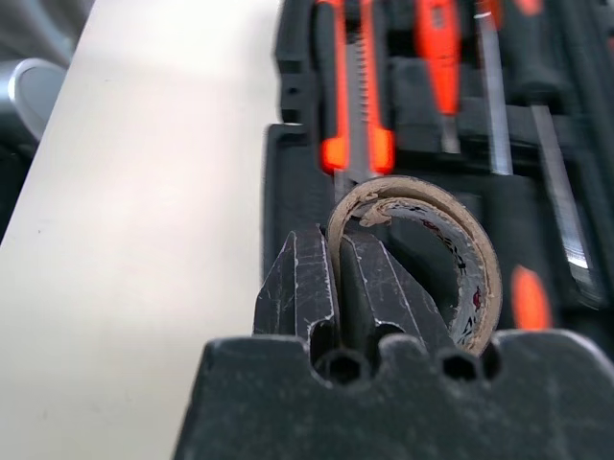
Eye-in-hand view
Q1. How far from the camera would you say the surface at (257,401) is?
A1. 1.8 inches.

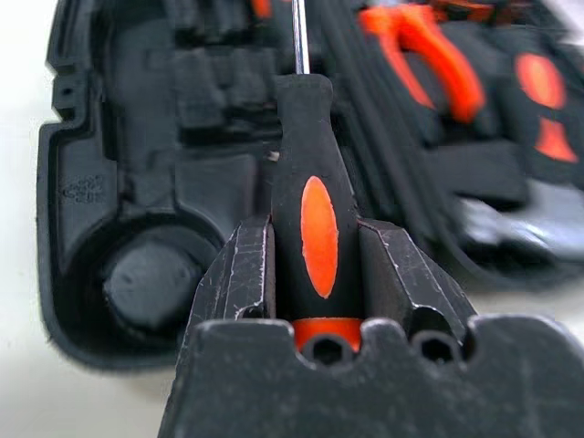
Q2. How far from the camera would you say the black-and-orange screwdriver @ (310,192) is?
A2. 3.5 inches.

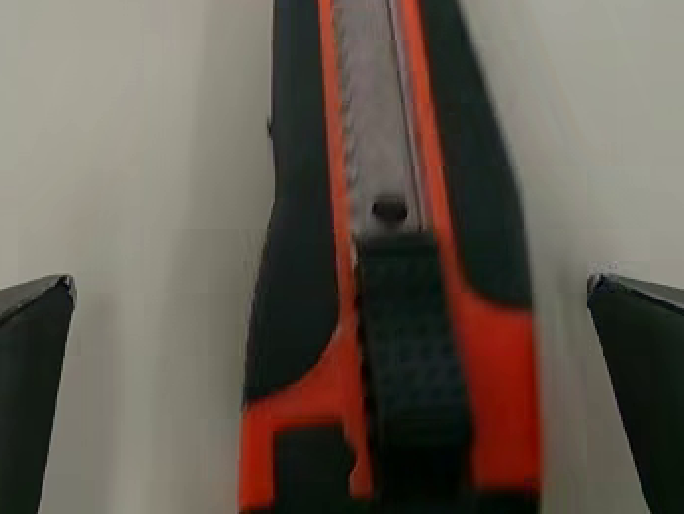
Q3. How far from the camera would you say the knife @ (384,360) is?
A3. 3.7 inches.

